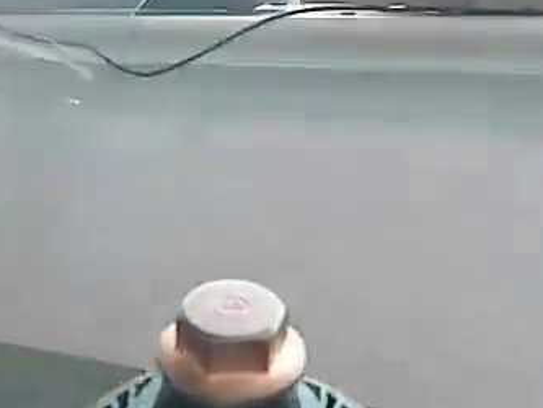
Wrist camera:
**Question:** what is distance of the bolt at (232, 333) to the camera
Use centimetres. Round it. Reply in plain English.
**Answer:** The z-distance from the camera to the bolt at (232, 333) is 11 cm.

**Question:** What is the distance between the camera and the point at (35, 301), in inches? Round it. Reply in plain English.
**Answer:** Measured from the camera, the point at (35, 301) is 24 in away.

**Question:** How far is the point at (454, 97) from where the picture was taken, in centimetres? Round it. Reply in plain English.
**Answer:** From where the picture was taken, the point at (454, 97) is about 42 cm away.

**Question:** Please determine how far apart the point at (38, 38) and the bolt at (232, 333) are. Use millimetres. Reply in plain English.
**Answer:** The point at (38, 38) and the bolt at (232, 333) are 458 mm apart.

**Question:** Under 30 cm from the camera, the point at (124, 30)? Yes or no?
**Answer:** no

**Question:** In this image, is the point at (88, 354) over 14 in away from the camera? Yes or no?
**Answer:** yes

